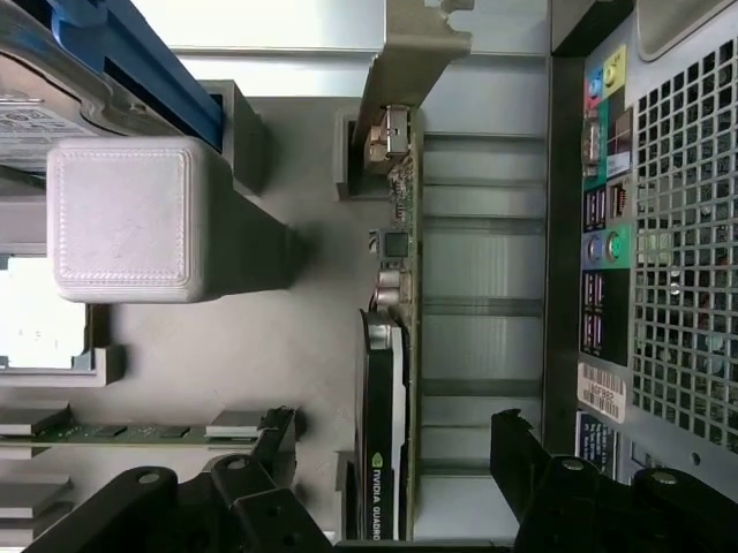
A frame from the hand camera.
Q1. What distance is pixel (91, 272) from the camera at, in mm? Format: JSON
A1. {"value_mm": 75}

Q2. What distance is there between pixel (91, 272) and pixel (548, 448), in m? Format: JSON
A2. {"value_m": 0.200}

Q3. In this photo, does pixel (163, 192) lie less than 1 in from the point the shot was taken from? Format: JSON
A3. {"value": false}

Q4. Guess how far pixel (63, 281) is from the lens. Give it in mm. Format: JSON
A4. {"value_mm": 76}

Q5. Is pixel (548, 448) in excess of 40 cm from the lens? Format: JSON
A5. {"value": false}

